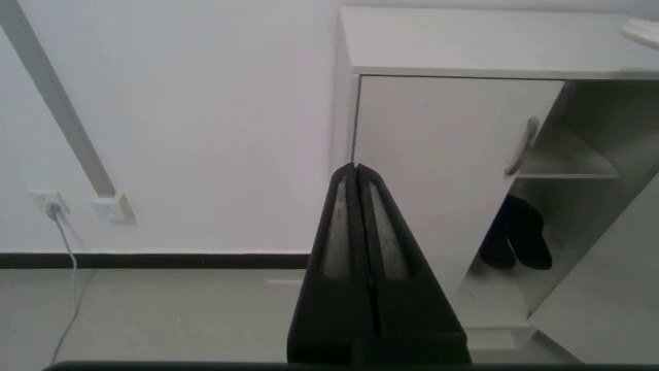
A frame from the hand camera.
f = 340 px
Checking the handle located at (528, 143) against the shelf located at (561, 164), the farther from the camera turns out to be the shelf.
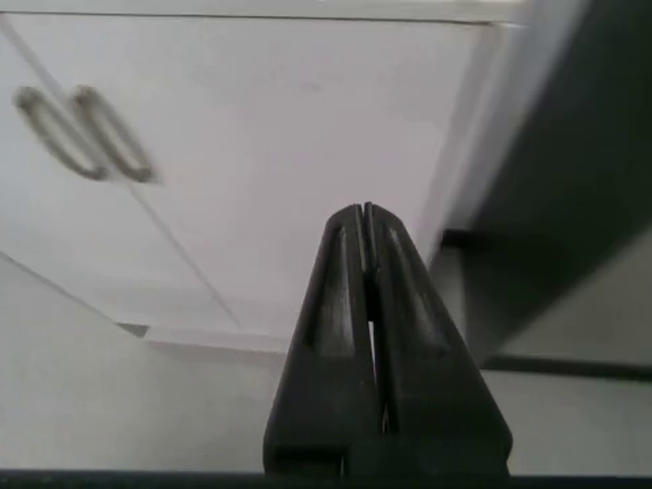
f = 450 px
Checking the white cabinet located at (294, 163) against the point at (223, 432), the farther from the camera turns out to be the point at (223, 432).
